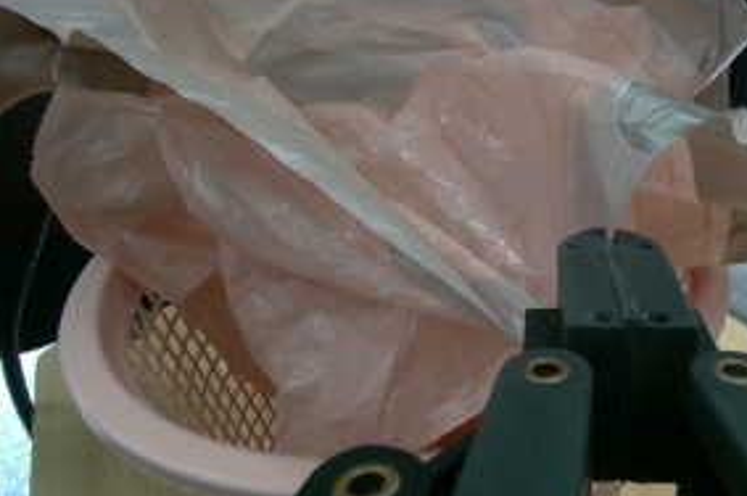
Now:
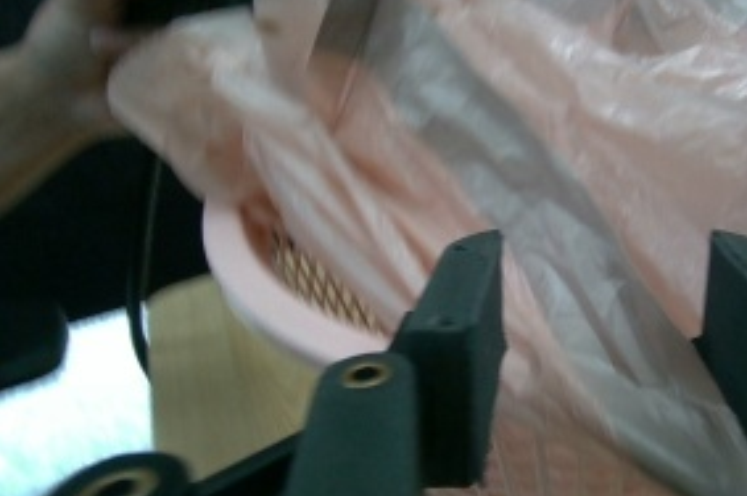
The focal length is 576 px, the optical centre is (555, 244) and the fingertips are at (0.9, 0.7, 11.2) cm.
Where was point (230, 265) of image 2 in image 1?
[79, 368]
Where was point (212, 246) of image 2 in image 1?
[64, 342]
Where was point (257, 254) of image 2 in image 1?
[105, 351]
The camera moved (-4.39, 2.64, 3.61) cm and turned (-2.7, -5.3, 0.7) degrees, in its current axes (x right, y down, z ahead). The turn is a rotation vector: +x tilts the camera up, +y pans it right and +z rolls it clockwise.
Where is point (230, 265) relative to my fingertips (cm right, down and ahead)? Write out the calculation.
Match in image 1: (79, 368)
Lens distortion: small
Corrected for the turn = (79, 368) rotated by (2.7, 5.3, -0.7) degrees = (167, 338)
Disparity in y = 338 - 265 = 73 px
Pixels from centre = 338 - 244 = 94 px
Depth = (focal length * move down - pixels from centre * move ahead) / disparity = (576 * 2.64 - 94 * 3.61) / 73 = (1520.64 - 339.34) / 73 = 1181.3 / 73 = 16.2 cm
Right of the camera = (x - centre x) * depth / focal length = (230 - 555) * 16.2 / 576 = -9.1 cm
Down from the camera = (y - centre y) * depth / focal length = (265 - 244) * 16.2 / 576 = 0.6 cm
From the fingertips = (right, down, depth) - fingertips = (-9.1, 0.6, 16.2) - (0.9, 0.7, 11.2) = (-10.0, -0.1, 5.0) cm
Would closing now pinch that exact spot? no
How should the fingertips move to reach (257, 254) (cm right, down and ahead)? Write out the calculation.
Match in image 1: (105, 351)
Lens distortion: small
Corrected for the turn = (105, 351) rotated by (2.7, 5.3, -0.7) degrees = (189, 322)
Disparity in x = 189 - 257 = -68 px
Pixels from centre = 189 - 555 = -366 px
Depth = (focal length * move right - pixels from centre * move ahead) / disparity = (576 * (-4.39) - (-366) * 3.61) / (-68) = (-2528.64 - (-1321.26)) / (-68) = -1207.38 / (-68) = 17.8 cm
Right of the camera = (x - centre x) * depth / focal length = (257 - 555) * 17.8 / 576 = -9.2 cm
Down from the camera = (y - centre y) * depth / focal length = (254 - 244) * 17.8 / 576 = 0.3 cm
From the fingertips = (right, down, depth) - fingertips = (-9.2, 0.3, 17.8) - (0.9, 0.7, 11.2) = (-10.1, -0.4, 6.6) cm
Would closing now pinch that exact spot? no
